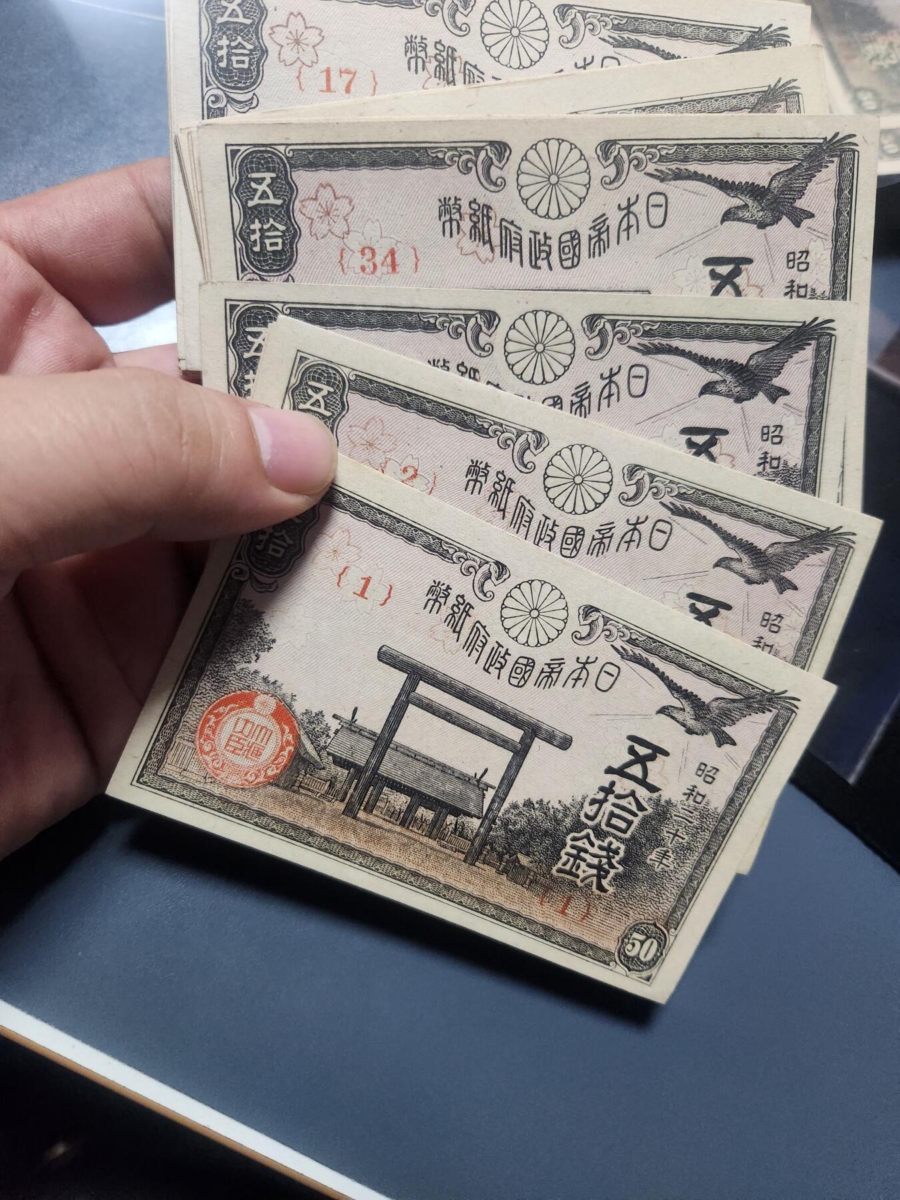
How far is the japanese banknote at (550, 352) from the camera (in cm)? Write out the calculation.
Opposite edges: (198, 289), (865, 414)
Physical size ≈ 11.2 cm
Apparent size = √((865 − 198)² + (414 − 289)²) = 679 px
Focal length ≈ 800 px
Depth = focal length × physical size / apparent size = 800 × 11.2 / 679 = 13.2 cm
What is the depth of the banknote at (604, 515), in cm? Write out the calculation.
Opposite edges: (257, 376), (851, 599)
Physical size ≈ 10.7 cm
Apparent size = √((851 − 257)² + (599 − 376)²) = 634 px
Depth = focal length × physical size / apparent size = 800 × 10.7 / 634 = 13.5 cm
